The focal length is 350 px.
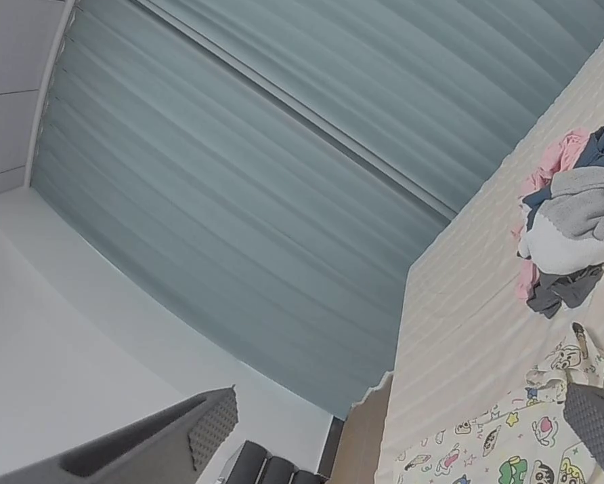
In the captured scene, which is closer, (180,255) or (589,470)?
(589,470)

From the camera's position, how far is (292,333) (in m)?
2.18

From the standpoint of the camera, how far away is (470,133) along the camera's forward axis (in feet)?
4.58

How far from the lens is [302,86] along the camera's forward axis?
5.127 feet

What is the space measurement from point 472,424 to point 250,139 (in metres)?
1.59

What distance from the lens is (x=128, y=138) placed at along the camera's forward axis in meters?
2.00

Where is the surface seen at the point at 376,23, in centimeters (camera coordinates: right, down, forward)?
(29.0, -95.8, 135.1)

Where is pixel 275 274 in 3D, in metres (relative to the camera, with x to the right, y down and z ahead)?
(-0.151, 0.184, 2.051)

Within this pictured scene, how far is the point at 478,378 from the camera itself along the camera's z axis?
1.982 feet

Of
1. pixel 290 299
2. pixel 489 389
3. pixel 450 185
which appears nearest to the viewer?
pixel 489 389

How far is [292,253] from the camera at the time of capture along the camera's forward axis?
77.28 inches

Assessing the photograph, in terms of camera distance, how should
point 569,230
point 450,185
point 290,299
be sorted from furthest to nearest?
point 290,299, point 450,185, point 569,230

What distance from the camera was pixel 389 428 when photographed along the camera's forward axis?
2.740ft

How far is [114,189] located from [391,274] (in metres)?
1.78

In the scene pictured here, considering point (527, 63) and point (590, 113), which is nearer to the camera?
point (590, 113)

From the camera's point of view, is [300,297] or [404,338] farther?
[300,297]

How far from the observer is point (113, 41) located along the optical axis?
1.80 m

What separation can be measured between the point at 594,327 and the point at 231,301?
2029 mm

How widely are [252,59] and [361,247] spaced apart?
107.7 cm

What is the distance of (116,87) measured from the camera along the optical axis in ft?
6.25

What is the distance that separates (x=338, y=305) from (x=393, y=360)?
19.85 inches

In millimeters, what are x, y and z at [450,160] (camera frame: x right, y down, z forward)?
(669, -373, 1474)

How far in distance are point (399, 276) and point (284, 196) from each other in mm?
740
